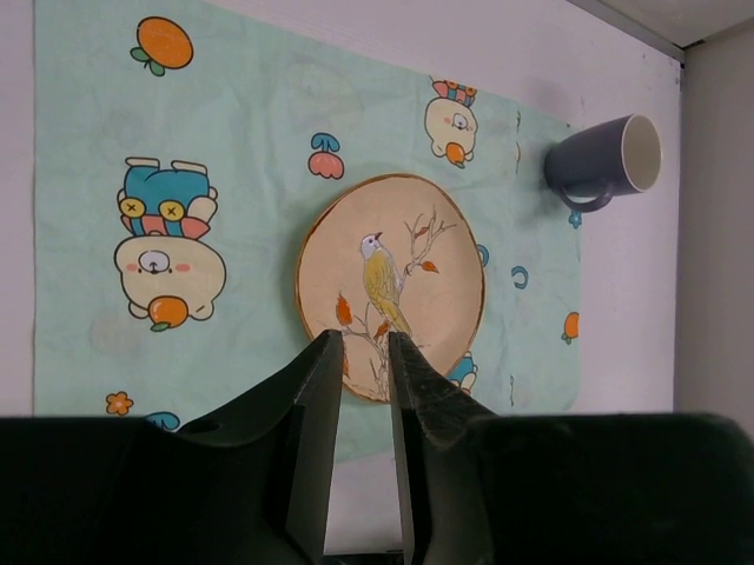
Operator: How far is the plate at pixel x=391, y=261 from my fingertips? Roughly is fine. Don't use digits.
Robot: Twenty-seven centimetres
